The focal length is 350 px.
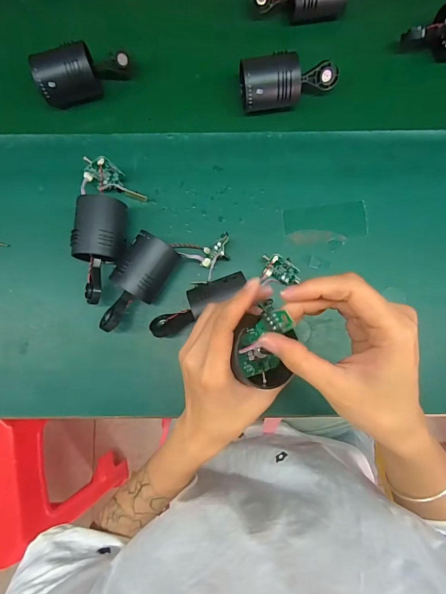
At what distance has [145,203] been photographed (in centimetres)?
43.8

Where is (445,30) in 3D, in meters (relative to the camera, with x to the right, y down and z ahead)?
(0.280, -0.334, 0.448)

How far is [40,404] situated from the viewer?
1.382 ft

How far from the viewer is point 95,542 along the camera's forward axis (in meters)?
0.34

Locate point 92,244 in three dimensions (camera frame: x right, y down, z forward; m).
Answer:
(-0.139, -0.057, 0.385)

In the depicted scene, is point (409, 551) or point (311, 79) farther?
point (311, 79)

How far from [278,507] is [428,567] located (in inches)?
4.22

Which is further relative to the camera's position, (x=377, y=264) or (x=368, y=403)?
(x=377, y=264)

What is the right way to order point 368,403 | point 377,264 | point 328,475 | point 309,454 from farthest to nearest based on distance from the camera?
point 377,264, point 309,454, point 328,475, point 368,403

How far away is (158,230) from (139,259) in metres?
0.07

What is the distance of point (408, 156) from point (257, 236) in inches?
8.34

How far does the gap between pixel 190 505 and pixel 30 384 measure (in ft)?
0.82

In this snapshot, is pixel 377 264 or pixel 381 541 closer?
pixel 381 541

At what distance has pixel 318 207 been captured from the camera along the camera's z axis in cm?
43.9

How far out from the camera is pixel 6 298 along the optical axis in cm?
43.8

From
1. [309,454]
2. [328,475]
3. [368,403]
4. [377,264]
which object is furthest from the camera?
[377,264]

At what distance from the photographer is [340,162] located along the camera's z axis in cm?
44.3

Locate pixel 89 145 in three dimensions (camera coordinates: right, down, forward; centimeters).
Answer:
(-17.2, -19.4, 46.4)

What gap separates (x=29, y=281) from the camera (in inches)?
17.28

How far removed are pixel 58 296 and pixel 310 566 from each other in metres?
0.38

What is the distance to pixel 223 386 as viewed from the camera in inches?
10.11

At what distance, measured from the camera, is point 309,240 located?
432 mm

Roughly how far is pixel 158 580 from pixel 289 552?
0.287 feet
